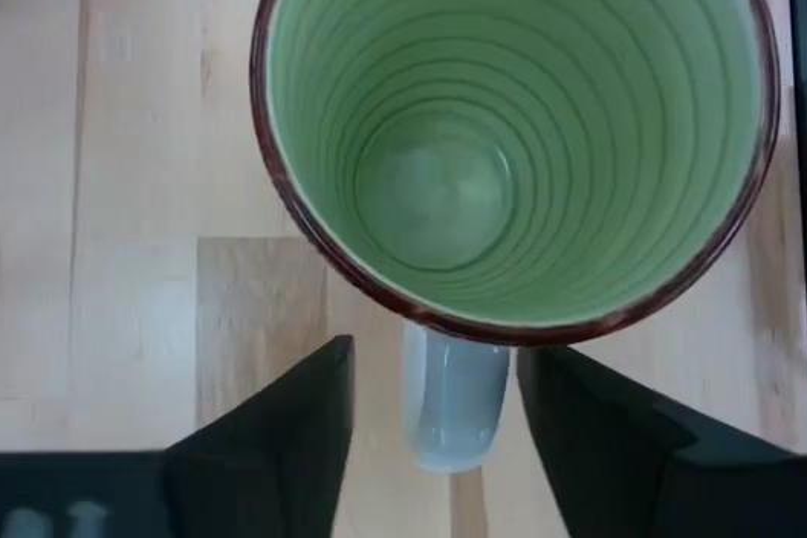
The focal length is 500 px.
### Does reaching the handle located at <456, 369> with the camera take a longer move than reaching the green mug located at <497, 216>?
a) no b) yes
a) no

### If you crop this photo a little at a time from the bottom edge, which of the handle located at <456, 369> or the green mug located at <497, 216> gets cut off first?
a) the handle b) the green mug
a) the handle

